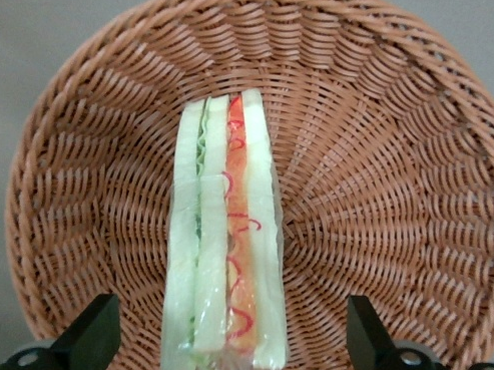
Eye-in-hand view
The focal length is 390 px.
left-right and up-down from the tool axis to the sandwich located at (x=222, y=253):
0.6 centimeters to the left, 1.8 centimeters up
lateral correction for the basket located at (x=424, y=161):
Right
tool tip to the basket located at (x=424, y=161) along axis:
9.1 centimeters
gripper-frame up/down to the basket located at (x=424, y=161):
4.7 centimeters up
